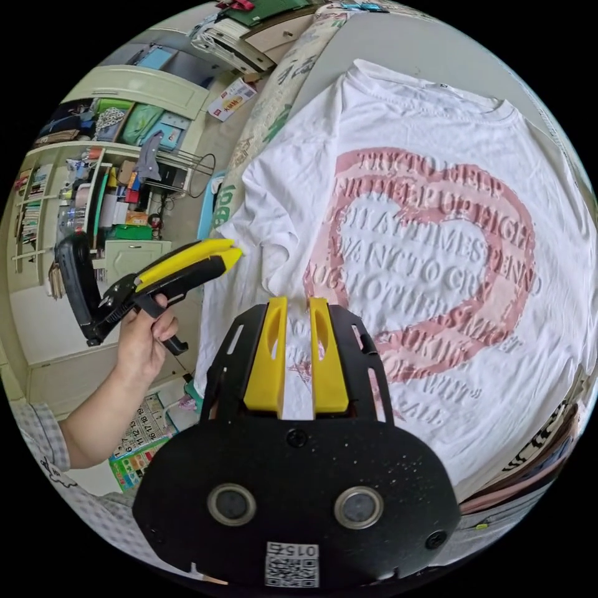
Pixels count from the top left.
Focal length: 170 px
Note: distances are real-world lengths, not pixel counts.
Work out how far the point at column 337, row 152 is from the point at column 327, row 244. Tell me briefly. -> Around 10.7 cm.
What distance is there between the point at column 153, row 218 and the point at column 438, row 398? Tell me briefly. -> 244.5 cm or so.
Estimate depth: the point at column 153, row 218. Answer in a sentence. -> I'd say 142.0 cm.
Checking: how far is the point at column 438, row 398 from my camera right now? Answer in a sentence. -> I'd say 12.5 cm.
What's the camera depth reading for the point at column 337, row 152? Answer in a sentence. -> I'd estimate 14.5 cm.
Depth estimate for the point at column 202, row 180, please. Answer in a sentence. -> Its depth is about 105.2 cm.
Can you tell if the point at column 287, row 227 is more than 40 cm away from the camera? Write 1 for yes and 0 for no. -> 0
